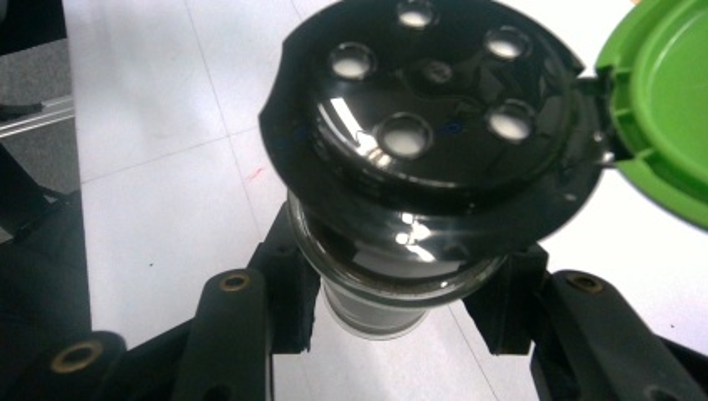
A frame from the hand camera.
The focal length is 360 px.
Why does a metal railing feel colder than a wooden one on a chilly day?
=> Metal conducts heat away from your hand faster than wood does.
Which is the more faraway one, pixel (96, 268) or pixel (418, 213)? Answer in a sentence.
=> Comparing how far pixel (96, 268) and pixel (418, 213) are from the camera, the farther is pixel (96, 268).
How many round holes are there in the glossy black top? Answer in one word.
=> Five.
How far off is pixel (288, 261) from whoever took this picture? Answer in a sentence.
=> From the lens, pixel (288, 261) is about 3.0 inches away.
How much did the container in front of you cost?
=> I can't tell its price from what I see.
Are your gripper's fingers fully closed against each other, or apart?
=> Apart, around a container.
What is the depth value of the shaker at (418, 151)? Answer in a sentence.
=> Seen from the camera, the shaker at (418, 151) lies at a depth of 2.0 inches.
